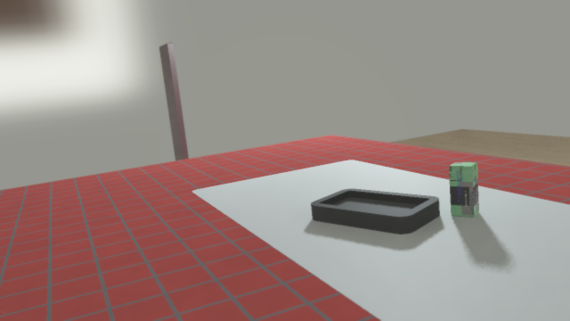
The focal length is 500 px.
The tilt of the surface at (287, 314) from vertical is 90 degrees.
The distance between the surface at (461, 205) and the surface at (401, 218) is 74 mm.
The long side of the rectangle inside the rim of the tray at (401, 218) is 101 mm.
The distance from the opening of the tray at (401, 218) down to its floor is 8 mm.
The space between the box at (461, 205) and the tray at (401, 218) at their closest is 11 mm.
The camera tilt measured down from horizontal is 10 degrees.
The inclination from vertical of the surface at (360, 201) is 88 degrees.
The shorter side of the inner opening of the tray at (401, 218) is 57 mm.
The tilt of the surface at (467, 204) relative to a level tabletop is 90 degrees.
